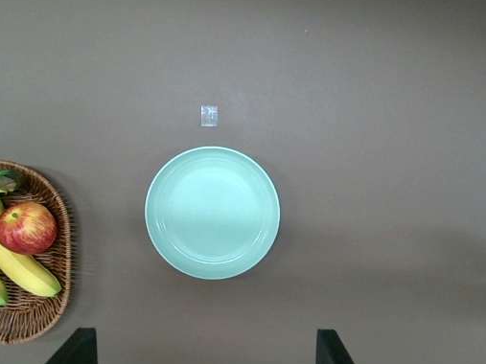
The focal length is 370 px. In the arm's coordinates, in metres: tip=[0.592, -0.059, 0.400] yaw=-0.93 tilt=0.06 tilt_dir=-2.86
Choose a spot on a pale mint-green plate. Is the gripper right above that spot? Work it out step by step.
Pale mint-green plate: at (212, 204)
Where the gripper would land: (230, 200)
Offset right in the image ≈ -0.026 m
Offset up in the image ≈ -0.005 m
Image right, in the arm's axes = (cos(yaw), sin(yaw)) = (cos(-0.93), sin(-0.93)) = (0.598, -0.802)
Image up, in the arm's axes = (-sin(yaw), cos(yaw)) = (0.802, 0.598)
Move = offset right × image right + offset up × image up = -0.026 × (0.598, -0.802) + (-0.005) × (0.802, 0.598) = (-0.020, 0.018) m
Goal = tip + move = (0.592, -0.059) + (-0.020, 0.018) = (0.572, -0.041) m
Distance to move = √((-0.020)² + 0.018²) = 0.027 m
Lined up (within 0.02 m)? 0.027 ≥ 0.02, so no
